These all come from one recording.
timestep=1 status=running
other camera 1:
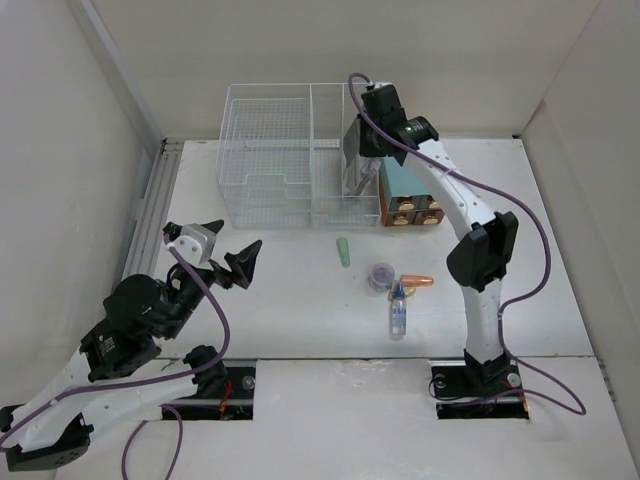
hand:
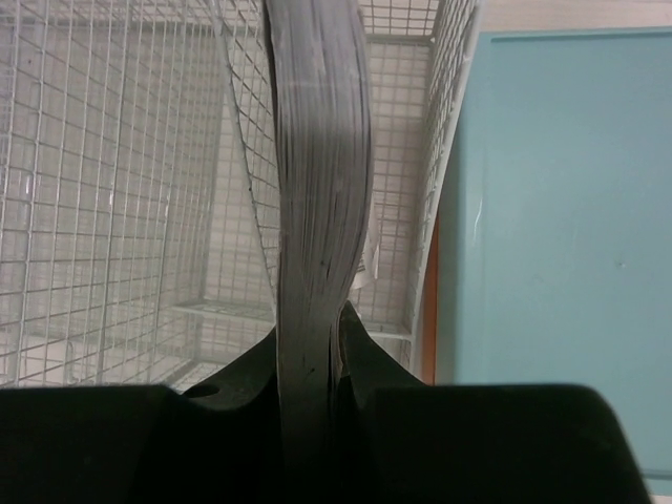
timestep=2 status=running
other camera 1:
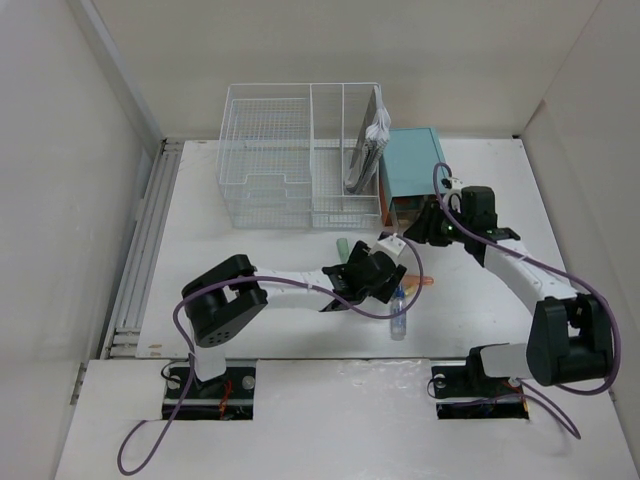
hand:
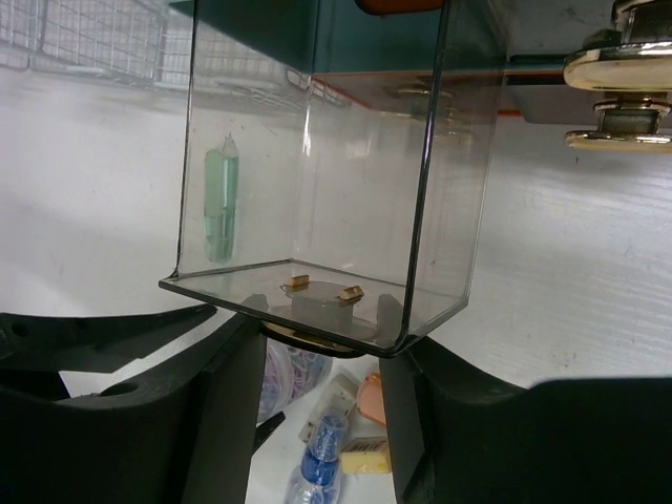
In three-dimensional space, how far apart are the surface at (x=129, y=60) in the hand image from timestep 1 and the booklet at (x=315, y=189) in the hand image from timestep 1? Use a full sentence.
Between the surface at (x=129, y=60) in the hand image from timestep 1 and the booklet at (x=315, y=189) in the hand image from timestep 1, the distance is 40.3 cm.
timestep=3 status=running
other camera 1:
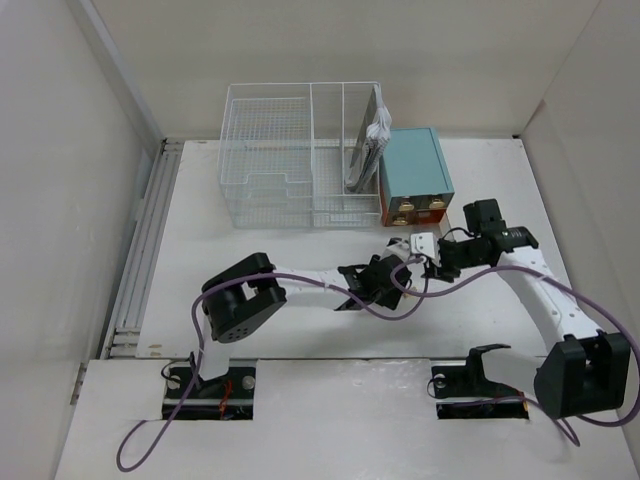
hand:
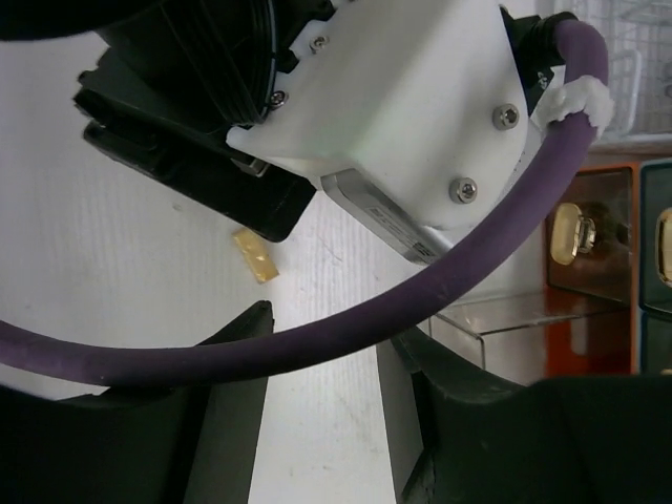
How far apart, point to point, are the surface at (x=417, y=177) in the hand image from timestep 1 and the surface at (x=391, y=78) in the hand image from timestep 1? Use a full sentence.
In the real scene, the surface at (x=417, y=177) in the hand image from timestep 1 and the surface at (x=391, y=78) in the hand image from timestep 1 are separated by 8.9 cm, point to point.
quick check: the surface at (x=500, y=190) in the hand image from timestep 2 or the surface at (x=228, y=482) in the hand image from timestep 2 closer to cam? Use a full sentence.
The nearer to the camera, of the surface at (x=500, y=190) in the hand image from timestep 2 and the surface at (x=228, y=482) in the hand image from timestep 2, is the surface at (x=228, y=482) in the hand image from timestep 2.
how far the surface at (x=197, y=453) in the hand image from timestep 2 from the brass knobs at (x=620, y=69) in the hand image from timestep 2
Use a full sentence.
The estimated distance from the brass knobs at (x=620, y=69) in the hand image from timestep 2 to the surface at (x=197, y=453) in the hand image from timestep 2 is 11.3 cm.
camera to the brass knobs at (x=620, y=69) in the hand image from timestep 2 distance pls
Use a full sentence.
The brass knobs at (x=620, y=69) in the hand image from timestep 2 is at a depth of 8.9 cm.
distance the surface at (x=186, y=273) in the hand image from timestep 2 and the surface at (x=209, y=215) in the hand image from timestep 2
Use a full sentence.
The surface at (x=209, y=215) in the hand image from timestep 2 lies at a distance from the surface at (x=186, y=273) in the hand image from timestep 2 of about 2.1 cm.
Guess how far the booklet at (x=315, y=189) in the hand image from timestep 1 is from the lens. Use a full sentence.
Looking through the camera, the booklet at (x=315, y=189) in the hand image from timestep 1 is about 6.5 cm away.
